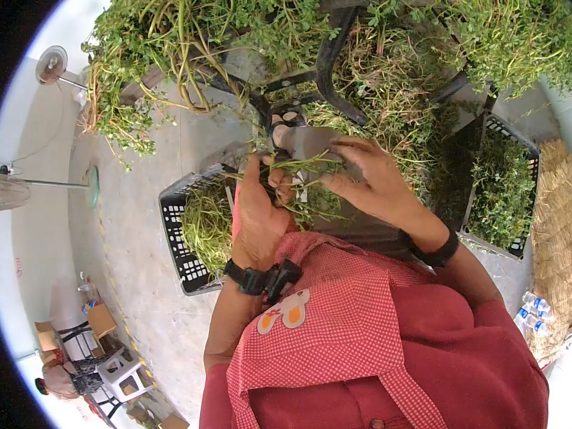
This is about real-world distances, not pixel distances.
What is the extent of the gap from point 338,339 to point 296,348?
0.130 ft

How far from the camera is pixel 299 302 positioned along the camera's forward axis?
232 mm

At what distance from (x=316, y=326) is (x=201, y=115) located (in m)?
1.261

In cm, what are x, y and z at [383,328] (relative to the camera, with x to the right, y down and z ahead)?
(8.5, 10.5, 16.7)

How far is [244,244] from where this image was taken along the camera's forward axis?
275 mm

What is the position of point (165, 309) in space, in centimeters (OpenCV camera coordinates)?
(-82.1, 60.9, 120.0)

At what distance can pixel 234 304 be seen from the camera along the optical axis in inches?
10.56

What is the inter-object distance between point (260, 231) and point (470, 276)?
0.286 m

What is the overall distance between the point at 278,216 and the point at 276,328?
0.140 meters

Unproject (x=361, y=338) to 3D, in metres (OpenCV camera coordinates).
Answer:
(0.064, 0.112, 0.166)

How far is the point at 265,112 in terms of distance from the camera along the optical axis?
650 mm

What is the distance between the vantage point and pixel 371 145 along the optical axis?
0.859ft

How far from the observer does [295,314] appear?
0.211 meters

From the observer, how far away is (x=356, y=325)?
0.592 feet

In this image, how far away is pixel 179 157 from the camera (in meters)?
1.187

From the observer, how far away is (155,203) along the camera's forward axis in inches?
48.51
